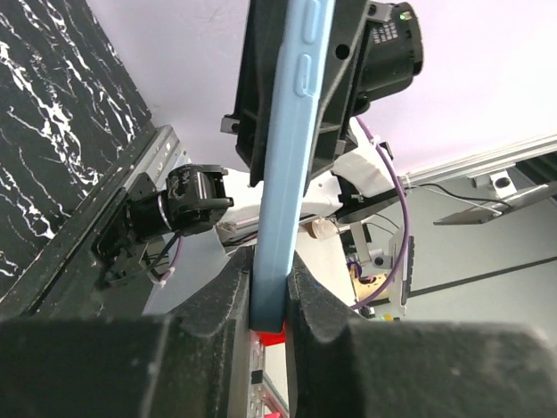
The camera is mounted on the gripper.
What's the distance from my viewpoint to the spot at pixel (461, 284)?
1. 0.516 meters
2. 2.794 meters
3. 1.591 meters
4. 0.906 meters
2
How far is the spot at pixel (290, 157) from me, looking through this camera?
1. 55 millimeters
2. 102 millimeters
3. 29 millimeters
2
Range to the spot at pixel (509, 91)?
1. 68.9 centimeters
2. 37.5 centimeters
1
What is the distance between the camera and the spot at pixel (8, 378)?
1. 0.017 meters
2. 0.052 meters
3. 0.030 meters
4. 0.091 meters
3
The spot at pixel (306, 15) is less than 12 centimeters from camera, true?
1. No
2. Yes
2
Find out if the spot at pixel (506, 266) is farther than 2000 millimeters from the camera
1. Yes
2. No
1
